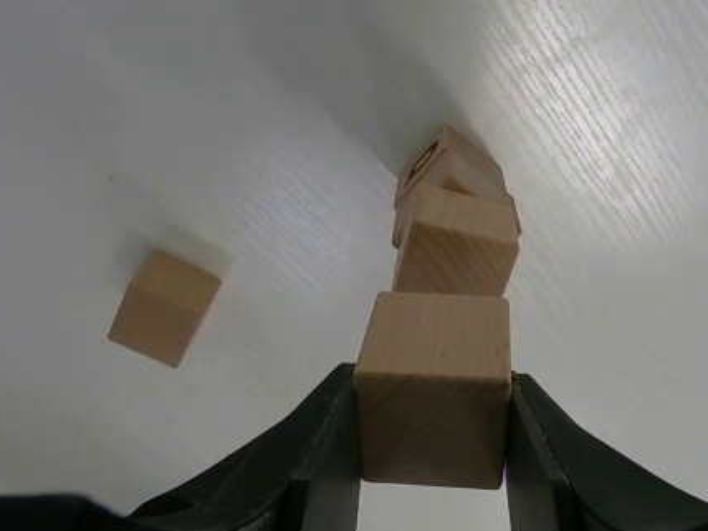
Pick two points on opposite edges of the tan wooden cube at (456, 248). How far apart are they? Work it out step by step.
True span ~ 3.0 cm
Edges: (404, 236), (513, 262)
Span in pixels = sqrt((513 - 404)**2 + (262 - 236)**2) = 112 px
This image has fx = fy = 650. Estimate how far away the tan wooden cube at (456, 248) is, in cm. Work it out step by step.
Depth = focal length * true span / span in pixels = 650 * 3.0 / 112 = 17.4 cm
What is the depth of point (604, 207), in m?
0.262
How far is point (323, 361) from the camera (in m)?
0.301
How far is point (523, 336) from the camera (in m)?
0.294
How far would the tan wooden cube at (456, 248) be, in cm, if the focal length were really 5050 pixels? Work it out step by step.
Depth = focal length * true span / span in pixels = 5050 * 3.0 / 112 = 135.3 cm
